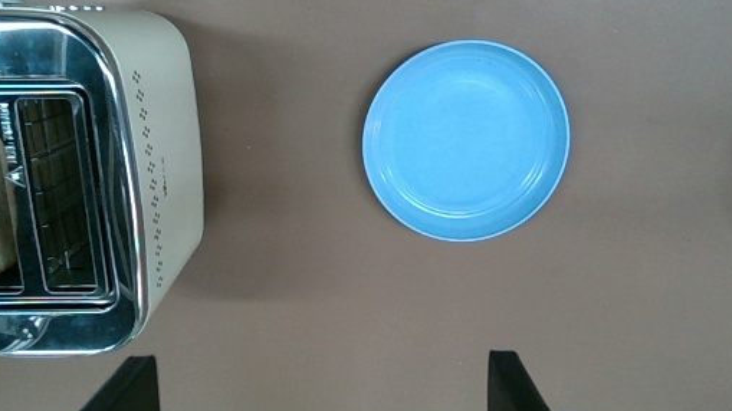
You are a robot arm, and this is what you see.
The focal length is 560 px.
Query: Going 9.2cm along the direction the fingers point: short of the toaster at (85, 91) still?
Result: Yes
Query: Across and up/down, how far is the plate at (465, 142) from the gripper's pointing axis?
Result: Move 11.0cm to the right and 4.1cm up.
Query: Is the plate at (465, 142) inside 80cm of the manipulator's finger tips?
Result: Yes
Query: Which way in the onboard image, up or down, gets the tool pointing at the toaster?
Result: Camera frame says up.
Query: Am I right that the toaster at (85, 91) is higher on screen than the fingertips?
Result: Yes.
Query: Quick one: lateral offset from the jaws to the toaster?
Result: 16.8cm to the left, more or less.
